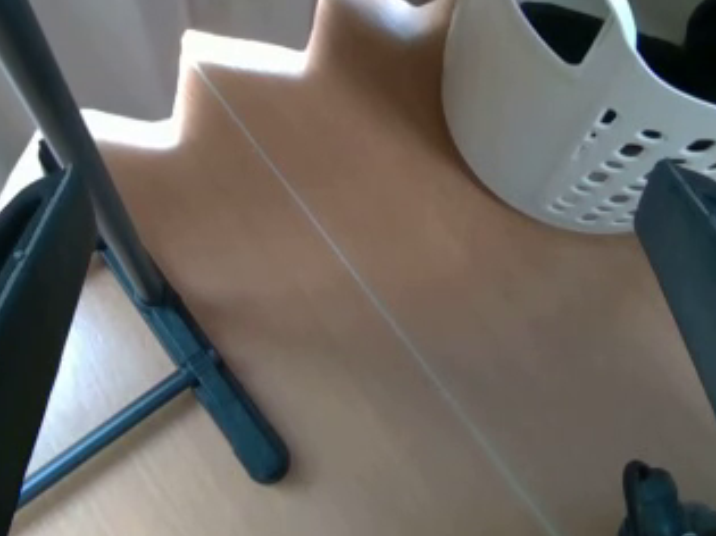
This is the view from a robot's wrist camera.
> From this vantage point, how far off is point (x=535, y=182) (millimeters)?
about 703 millimeters
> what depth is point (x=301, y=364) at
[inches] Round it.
about 29 inches
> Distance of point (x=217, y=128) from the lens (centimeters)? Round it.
about 80 centimeters
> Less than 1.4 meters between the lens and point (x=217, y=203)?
yes
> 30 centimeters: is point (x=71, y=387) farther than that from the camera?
yes
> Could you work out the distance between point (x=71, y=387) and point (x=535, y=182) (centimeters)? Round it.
about 48 centimeters
